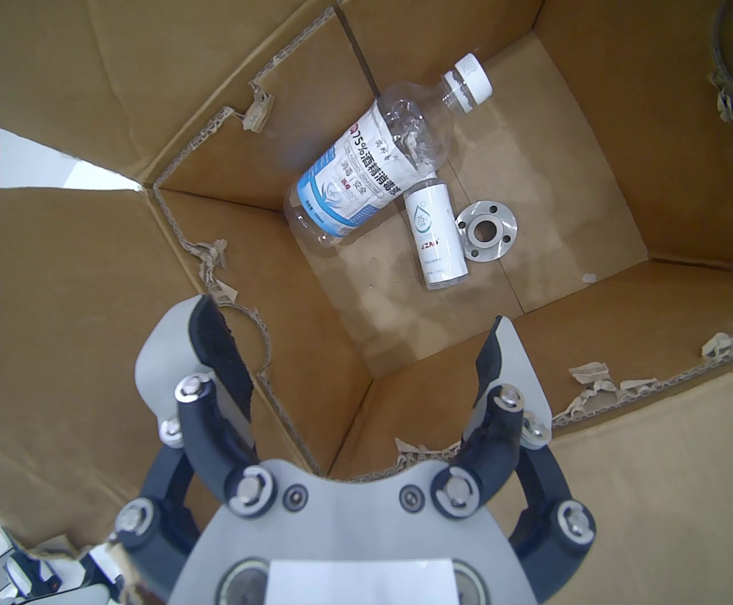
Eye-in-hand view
Camera distance of the round metal flange at (487, 230)? A rough figure will do. -> 0.26 metres
I'm wondering how far the surface at (482, 165) is from the round metal flange at (487, 230). A rough figure will do. -> 0.06 metres
Which is the far one, the surface at (419, 324) or the surface at (270, 391)? -> the surface at (419, 324)
what depth is the surface at (516, 299) at
A rough figure will do. -> 0.27 metres
In terms of depth, which comes first from the camera: the surface at (399, 222) or the small white bottle at (437, 232)? -> the small white bottle at (437, 232)
What's the distance from my viewpoint to the surface at (482, 165)? A rough figure will do. -> 0.25 metres
Taking 0.11 metres as the threshold, is the surface at (588, 182) beyond it from the camera? Reply YES or NO. -> YES
